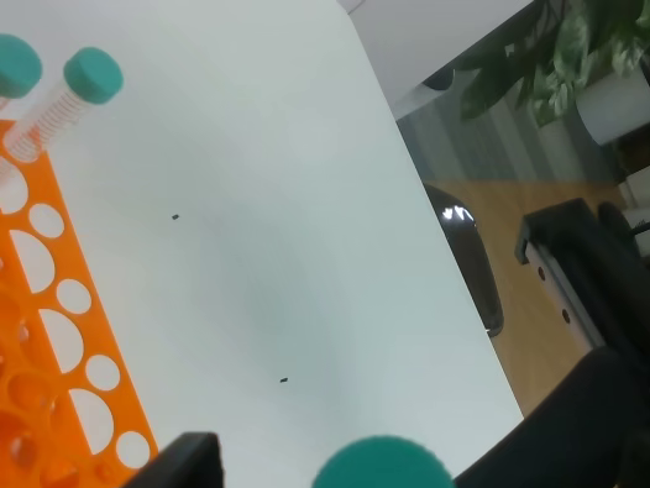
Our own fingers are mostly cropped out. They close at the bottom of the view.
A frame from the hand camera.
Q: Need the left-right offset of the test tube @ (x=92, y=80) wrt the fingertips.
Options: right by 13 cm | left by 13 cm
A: left by 13 cm
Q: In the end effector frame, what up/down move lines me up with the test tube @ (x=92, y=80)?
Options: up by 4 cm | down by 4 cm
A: up by 4 cm
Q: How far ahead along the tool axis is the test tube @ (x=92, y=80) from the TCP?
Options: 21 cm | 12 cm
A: 21 cm
